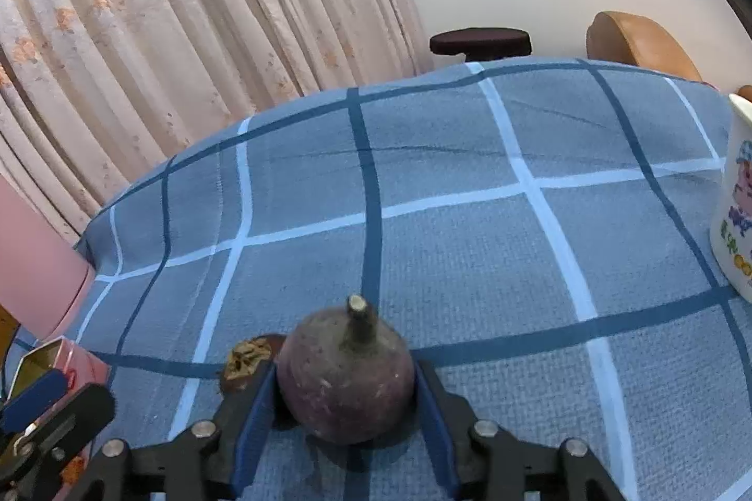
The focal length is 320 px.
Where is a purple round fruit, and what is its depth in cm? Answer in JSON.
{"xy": [345, 369], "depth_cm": 9.5}
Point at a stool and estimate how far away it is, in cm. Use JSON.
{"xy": [481, 44], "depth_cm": 122.4}
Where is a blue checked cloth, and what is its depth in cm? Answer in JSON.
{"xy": [522, 211], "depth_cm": 16.1}
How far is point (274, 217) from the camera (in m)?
0.236
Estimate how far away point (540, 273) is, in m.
0.134
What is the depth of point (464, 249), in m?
0.161
